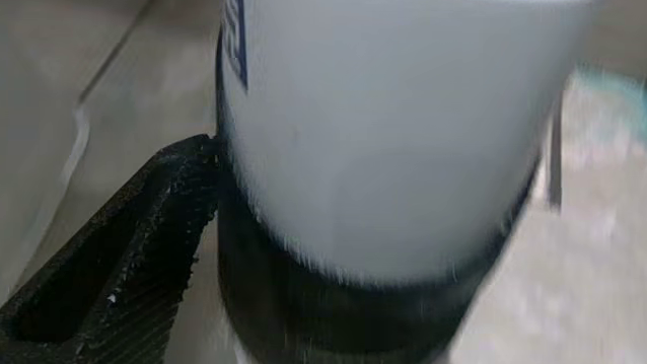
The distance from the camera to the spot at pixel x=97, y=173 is 324 millimetres.
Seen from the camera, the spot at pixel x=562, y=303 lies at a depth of 313 millimetres.
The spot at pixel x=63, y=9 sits 387 millimetres from the camera.
